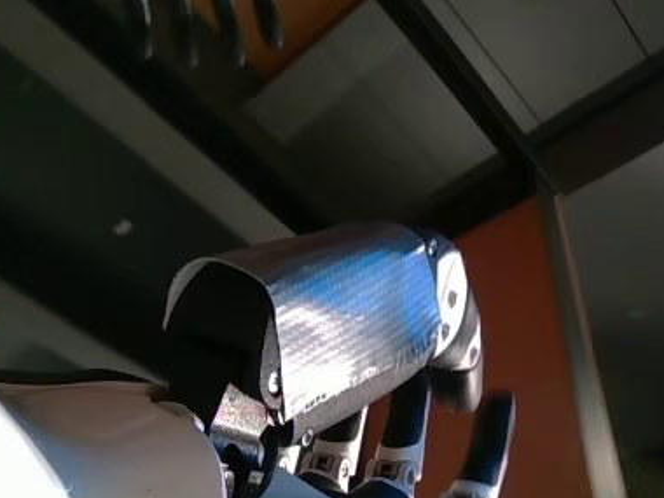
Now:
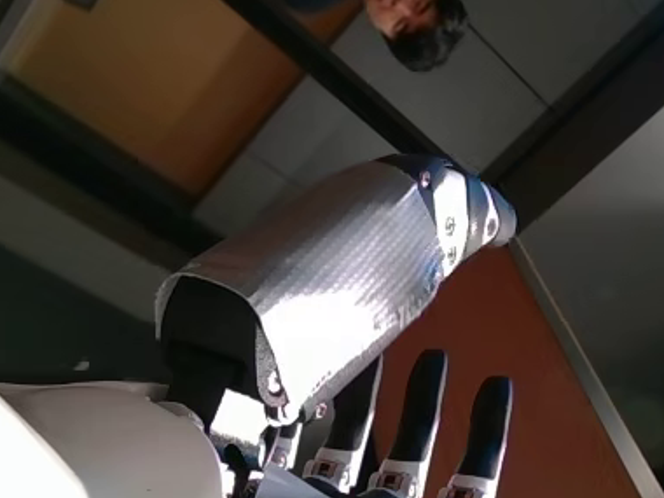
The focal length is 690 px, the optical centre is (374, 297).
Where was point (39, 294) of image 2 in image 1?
[92, 149]
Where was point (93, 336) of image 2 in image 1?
[138, 201]
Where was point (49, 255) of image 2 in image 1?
[107, 113]
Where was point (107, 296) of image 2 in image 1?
[157, 164]
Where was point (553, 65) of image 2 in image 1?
[662, 12]
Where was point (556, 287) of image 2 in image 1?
[607, 249]
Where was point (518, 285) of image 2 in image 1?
[548, 276]
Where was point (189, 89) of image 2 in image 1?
out of view
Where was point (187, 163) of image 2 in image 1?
[260, 43]
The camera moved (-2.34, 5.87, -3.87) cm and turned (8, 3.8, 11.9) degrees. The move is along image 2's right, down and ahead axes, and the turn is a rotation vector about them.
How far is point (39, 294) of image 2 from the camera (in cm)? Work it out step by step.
Match in image 1: (92, 149)
Lens distortion: small
With the camera's turn undone = (92, 149) rotated by (-8, -3.8, -11.9) degrees = (27, 310)
Disparity in y = 310 - 294 = 16 px
Pixels from centre = 310 - 297 = 13 px
Depth = (focal length · move down - pixels from centre · move ahead) / disparity = (690 · 5.87 - 13 · (-3.87)) / 16 = (4050.3 - (-50.31)) / 16 = 4100.61 / 16 = 256.3 cm
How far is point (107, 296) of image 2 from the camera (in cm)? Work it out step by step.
Match in image 1: (157, 164)
Lens distortion: small
With the camera's turn undone = (157, 164) rotated by (-8, -3.8, -11.9) degrees = (96, 312)
Disparity in y = 312 - 296 = 16 px
Pixels from centre = 312 - 297 = 15 px
Depth = (focal length · move down - pixels from centre · move ahead) / disparity = (690 · 5.87 - 15 · (-3.87)) / 16 = (4050.3 - (-58.05)) / 16 = 4108.35 / 16 = 256.8 cm
